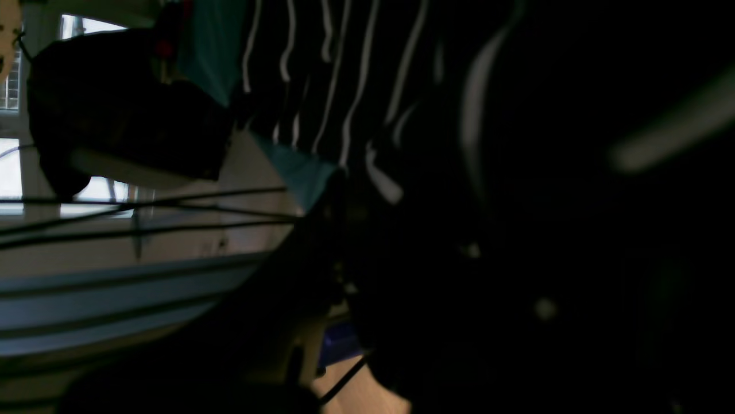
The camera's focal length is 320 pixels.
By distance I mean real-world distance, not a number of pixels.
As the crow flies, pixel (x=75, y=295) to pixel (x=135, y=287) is 32 mm.
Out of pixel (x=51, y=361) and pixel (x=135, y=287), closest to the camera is pixel (x=51, y=361).
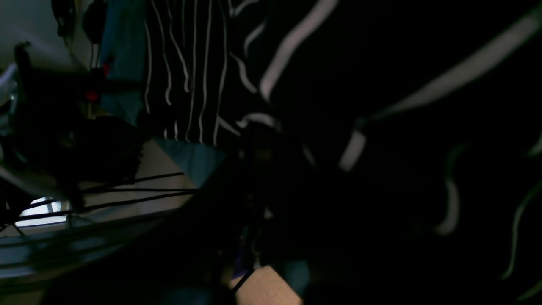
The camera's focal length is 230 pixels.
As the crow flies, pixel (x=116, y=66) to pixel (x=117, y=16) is 90 mm.
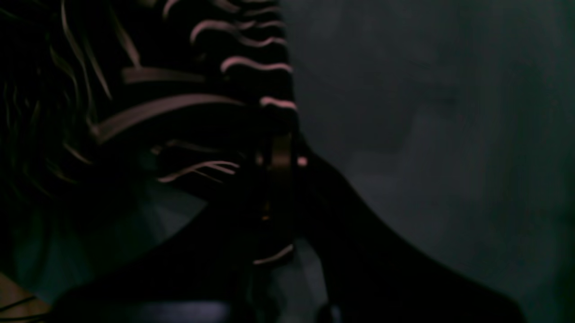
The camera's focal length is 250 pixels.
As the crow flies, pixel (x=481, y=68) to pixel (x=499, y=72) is 12 mm.
